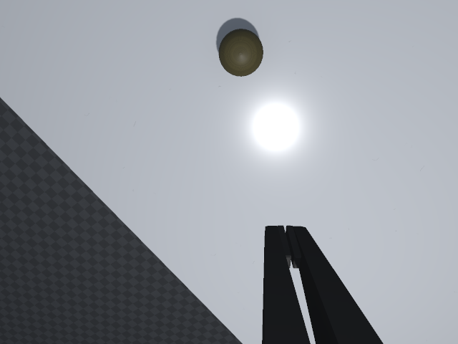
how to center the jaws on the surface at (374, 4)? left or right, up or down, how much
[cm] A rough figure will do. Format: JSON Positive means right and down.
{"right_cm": 16, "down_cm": -10}
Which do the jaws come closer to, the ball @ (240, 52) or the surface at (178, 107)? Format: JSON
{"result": "ball @ (240, 52)"}
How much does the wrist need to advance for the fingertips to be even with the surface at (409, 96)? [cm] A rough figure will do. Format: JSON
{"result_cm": 35}
